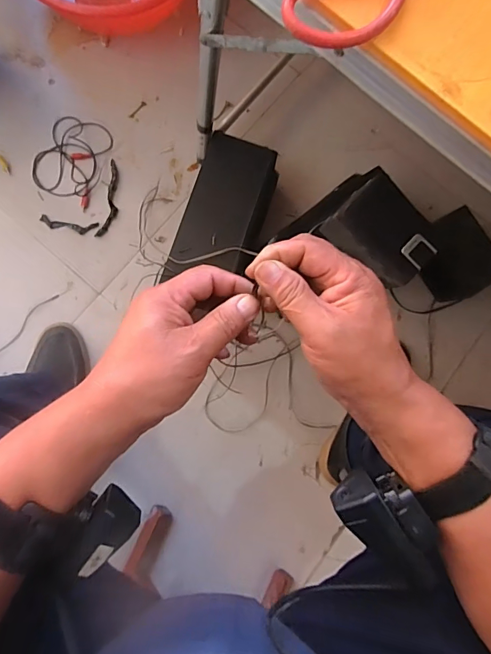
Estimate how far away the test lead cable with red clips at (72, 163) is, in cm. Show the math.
Edge pixels: (87, 121), (55, 197)
Actual size: about 15.8 cm
Size in the image = sqrt((87 - 55)^2 + (197 - 121)^2) = 82 px
Focal length: about 420 px
Depth = focal length * actual size / size in the image = 420 * 15.8 / 82 = 80.9 cm
